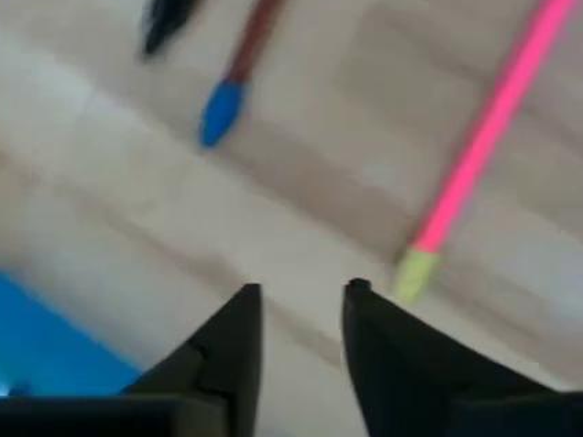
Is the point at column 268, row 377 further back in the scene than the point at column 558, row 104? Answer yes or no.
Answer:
yes
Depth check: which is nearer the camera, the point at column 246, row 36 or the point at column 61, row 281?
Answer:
the point at column 246, row 36
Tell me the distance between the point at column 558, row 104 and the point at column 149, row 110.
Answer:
6.0 inches
